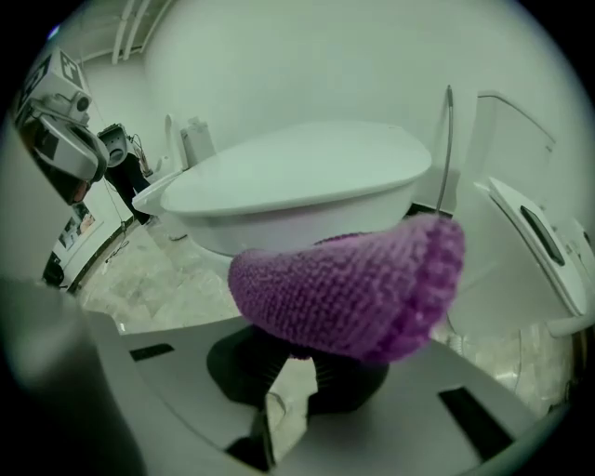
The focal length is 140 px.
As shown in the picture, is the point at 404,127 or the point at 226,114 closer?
the point at 404,127

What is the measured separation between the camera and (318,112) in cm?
67.7

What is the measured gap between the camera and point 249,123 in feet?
2.96

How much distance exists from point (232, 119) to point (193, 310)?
140.7 cm

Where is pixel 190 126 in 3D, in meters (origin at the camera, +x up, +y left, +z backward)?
(0.748, 0.725, -0.655)

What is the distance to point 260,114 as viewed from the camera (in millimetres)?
825

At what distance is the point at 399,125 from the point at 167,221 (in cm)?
158.1

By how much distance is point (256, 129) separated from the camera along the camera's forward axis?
0.92m

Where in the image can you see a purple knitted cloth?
(353, 278)

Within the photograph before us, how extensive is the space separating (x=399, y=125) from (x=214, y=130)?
153.9 centimetres

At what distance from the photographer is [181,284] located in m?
0.60

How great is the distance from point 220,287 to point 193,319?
0.18 metres

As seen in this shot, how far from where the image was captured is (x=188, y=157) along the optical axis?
0.79 metres

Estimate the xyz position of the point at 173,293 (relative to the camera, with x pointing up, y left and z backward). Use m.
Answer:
(-0.290, 0.649, -0.561)

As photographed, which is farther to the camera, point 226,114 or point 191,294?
point 226,114

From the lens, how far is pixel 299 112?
72.4cm

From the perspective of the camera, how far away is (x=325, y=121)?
0.70 m
